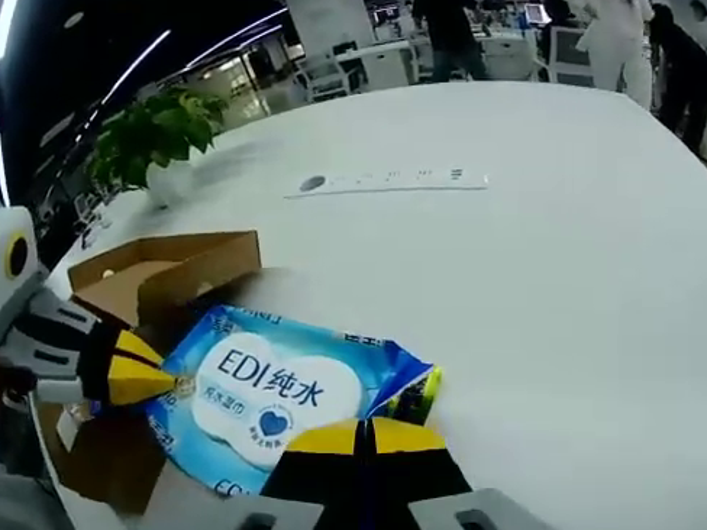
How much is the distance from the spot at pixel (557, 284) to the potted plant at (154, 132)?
29.7 inches
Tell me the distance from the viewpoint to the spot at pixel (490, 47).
74.9 inches
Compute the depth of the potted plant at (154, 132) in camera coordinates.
20.7 inches
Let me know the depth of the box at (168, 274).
8.1 inches
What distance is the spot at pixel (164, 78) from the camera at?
186.1 inches
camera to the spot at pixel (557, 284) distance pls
8.1 inches
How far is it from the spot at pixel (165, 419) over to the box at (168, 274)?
4.3 inches
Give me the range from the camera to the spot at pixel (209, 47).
178.4 inches
